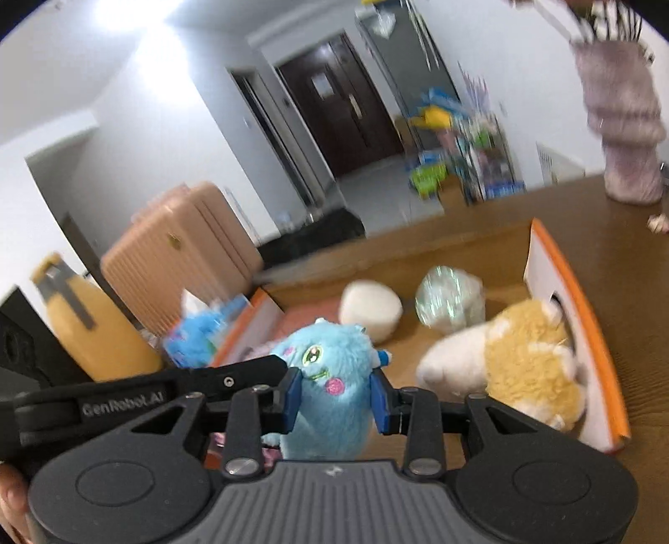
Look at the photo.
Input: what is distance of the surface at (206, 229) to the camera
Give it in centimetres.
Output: Approximately 48.5 cm
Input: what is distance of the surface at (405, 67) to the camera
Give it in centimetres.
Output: Approximately 209.9 cm
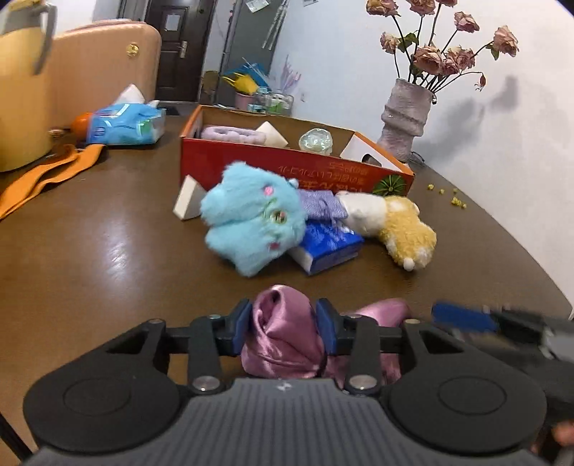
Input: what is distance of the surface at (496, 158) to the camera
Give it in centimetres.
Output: Approximately 57.6 cm
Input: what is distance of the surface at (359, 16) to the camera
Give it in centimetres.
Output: Approximately 110.9 cm
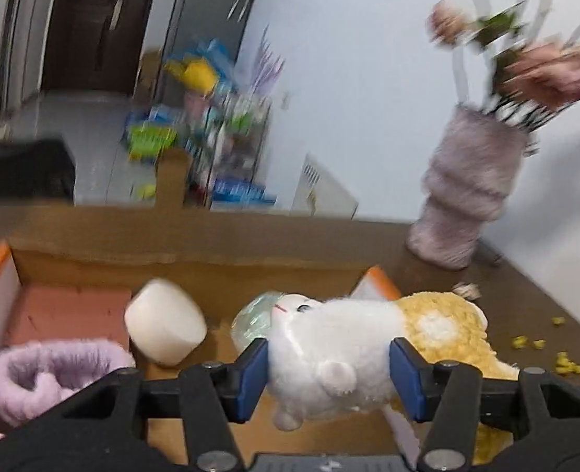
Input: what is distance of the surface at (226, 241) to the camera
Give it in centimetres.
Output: Approximately 47.9 cm
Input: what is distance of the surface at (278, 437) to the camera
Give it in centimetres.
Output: Approximately 25.2 cm
